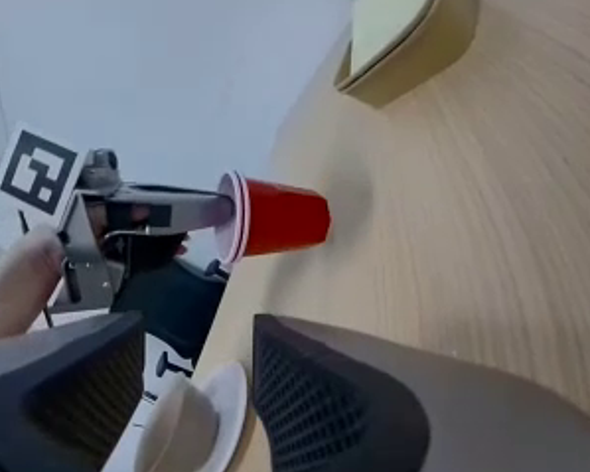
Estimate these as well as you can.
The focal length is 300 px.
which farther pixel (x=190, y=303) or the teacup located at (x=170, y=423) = Pixel (x=190, y=303).
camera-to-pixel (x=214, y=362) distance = 0.404 m.
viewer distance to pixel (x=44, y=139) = 0.150 m.
